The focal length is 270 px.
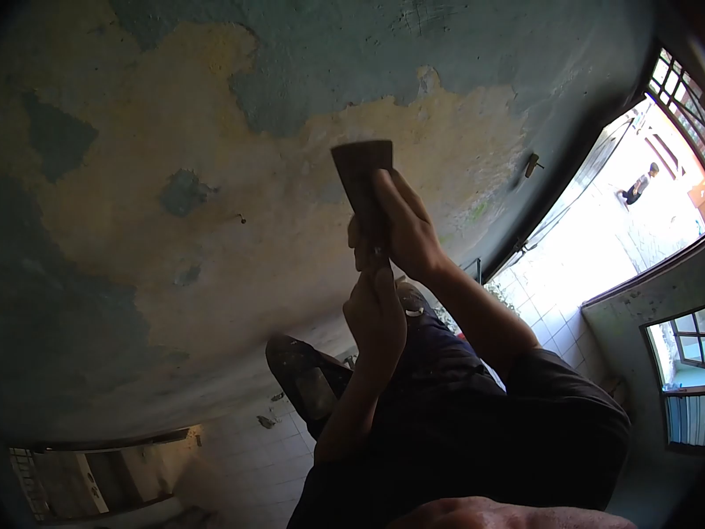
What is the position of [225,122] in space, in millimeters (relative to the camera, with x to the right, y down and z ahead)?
(-104, -119, 185)

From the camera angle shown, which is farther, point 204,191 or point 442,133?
point 442,133

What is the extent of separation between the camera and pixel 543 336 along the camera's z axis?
5.920 feet

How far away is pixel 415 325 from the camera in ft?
2.09

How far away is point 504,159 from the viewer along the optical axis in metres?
0.50

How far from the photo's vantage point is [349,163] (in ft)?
0.90

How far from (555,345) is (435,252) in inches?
90.89

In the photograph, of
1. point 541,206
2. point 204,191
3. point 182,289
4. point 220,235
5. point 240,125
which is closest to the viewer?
point 240,125

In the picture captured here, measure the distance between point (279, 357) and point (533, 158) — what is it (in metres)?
0.86

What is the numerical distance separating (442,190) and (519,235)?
3.831 feet

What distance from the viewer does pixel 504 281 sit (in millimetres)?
2081

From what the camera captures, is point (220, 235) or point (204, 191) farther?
point (220, 235)

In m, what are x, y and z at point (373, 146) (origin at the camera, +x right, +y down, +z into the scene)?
(0.024, -0.128, 0.275)

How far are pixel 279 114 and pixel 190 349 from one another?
566mm

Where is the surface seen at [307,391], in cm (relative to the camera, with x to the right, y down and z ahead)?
(-10.0, 28.9, 56.5)

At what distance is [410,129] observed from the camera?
0.31 m

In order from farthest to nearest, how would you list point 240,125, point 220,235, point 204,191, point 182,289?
point 182,289 → point 220,235 → point 204,191 → point 240,125

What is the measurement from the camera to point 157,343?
0.41 meters

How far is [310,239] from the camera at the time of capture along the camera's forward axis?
1.368 ft

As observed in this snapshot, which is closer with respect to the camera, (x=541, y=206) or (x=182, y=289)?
(x=182, y=289)

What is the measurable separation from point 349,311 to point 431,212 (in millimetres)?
319

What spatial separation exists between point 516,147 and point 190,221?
62.8 centimetres

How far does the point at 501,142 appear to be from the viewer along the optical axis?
441 mm
